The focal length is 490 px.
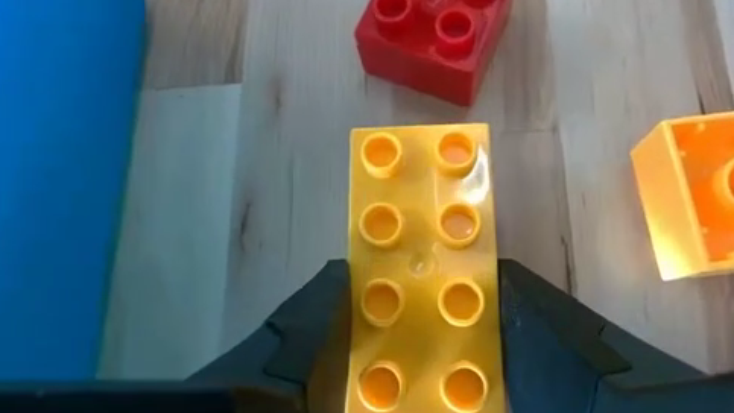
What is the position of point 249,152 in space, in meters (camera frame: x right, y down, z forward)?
(-0.032, -0.015, 0.136)

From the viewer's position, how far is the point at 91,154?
0.396 feet

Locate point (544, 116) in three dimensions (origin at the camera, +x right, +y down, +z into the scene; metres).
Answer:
(0.046, -0.023, 0.126)

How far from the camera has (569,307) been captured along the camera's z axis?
0.08 m

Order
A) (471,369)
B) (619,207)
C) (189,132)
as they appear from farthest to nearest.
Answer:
1. (189,132)
2. (619,207)
3. (471,369)

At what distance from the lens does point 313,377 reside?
6.7cm

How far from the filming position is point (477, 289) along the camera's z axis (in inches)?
3.71

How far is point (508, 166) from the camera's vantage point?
0.12 meters

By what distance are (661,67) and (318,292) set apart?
106 millimetres

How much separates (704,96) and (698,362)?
65 millimetres

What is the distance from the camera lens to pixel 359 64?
13.8cm

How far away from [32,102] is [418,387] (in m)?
0.10

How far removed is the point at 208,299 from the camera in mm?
127

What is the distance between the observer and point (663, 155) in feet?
0.33

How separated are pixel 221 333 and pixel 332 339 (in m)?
0.06

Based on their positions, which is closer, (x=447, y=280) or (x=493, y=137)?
(x=447, y=280)

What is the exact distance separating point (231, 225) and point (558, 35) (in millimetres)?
102

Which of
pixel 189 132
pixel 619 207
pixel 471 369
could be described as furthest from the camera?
pixel 189 132

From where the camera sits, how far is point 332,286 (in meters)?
0.09

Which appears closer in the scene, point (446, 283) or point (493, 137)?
point (446, 283)

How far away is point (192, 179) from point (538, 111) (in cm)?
9.5

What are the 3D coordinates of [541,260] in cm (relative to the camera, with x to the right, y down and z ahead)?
(4.2, 1.3, 11.8)

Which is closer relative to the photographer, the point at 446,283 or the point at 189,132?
the point at 446,283
